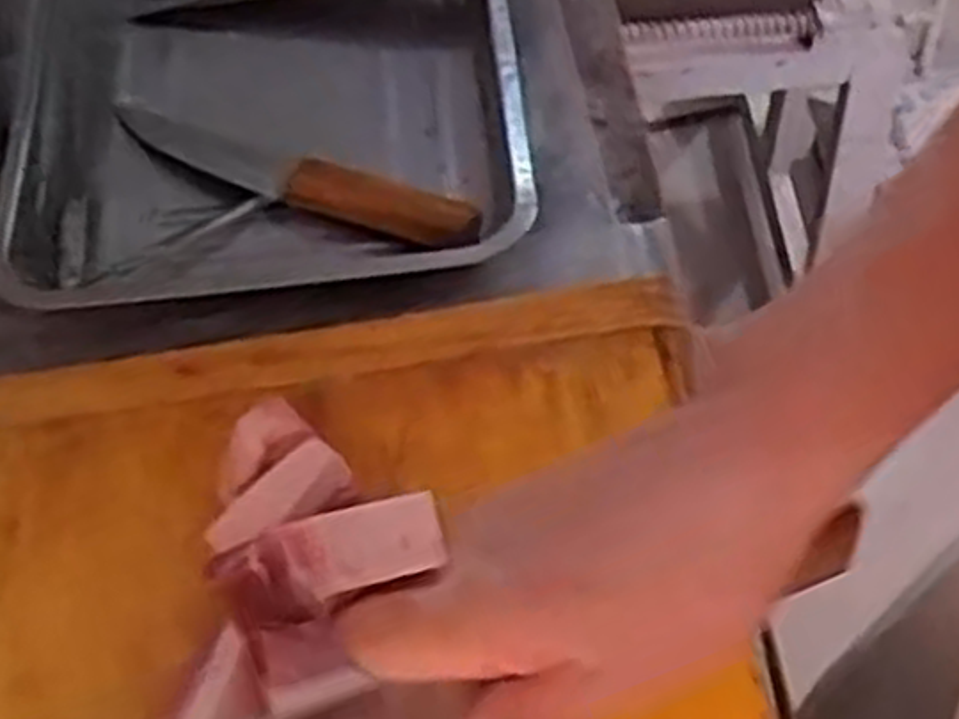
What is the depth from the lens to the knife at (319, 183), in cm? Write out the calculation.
Opposite edges: (121, 123), (480, 232)
Physical span parallel to the image plane ≈ 20.7 cm
Apparent span = √((480 - 121)² + (232 - 123)²) = 375 px
Focal length ≈ 1290 px
Depth = focal length · physical span / apparent span = 1290 · 20.7 / 375 = 71.2 cm
